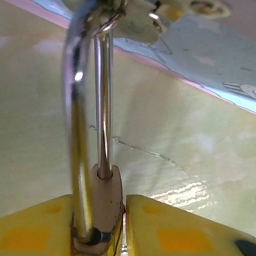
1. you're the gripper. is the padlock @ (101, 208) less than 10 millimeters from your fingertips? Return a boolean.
false
